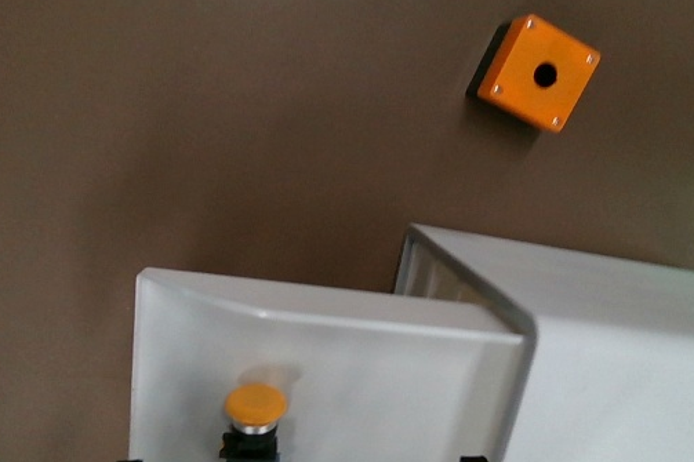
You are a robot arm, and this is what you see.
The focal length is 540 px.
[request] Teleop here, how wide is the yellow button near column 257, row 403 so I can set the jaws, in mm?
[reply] About 26 mm, judging by the image.
